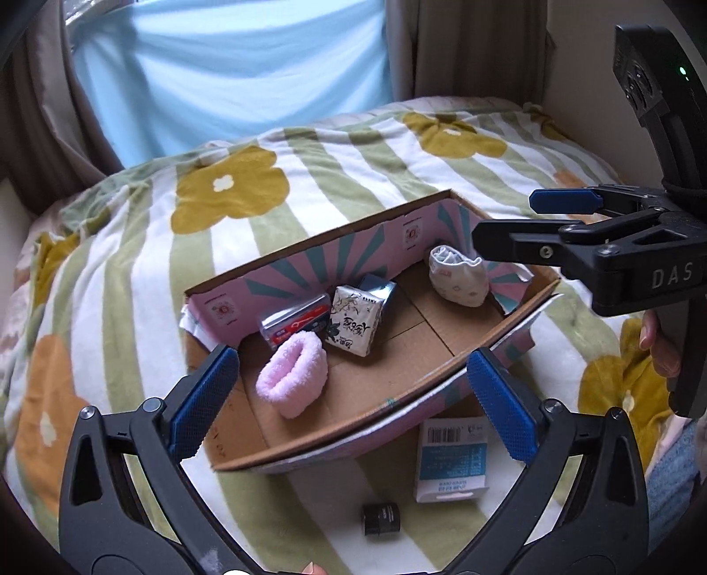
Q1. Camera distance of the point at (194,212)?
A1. approximately 441 mm

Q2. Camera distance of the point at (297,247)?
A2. approximately 260 mm

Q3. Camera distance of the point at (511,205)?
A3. approximately 422 mm

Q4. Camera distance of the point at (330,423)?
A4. approximately 232 mm

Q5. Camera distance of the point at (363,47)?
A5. approximately 757 mm

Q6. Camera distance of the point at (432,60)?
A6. approximately 718 mm

